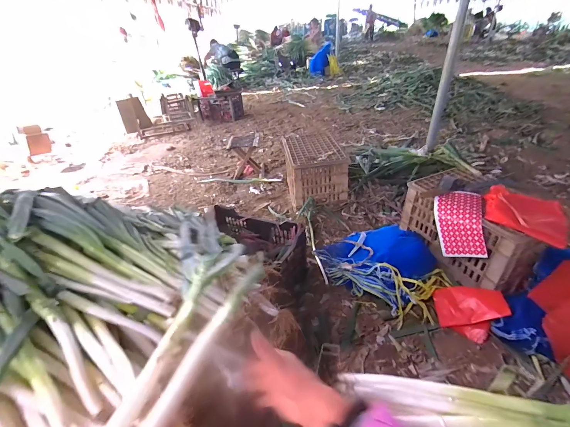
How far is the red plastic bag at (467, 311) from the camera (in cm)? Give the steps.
Edge pixels: (436, 314), (511, 314)
Physical span ~ 27.0 cm
Span in the image = 511 - 436 = 75 px
Focal length ~ 280 px
Depth = focal length * physical span / span in the image = 280 * 27.0 / 75 = 100.8 cm
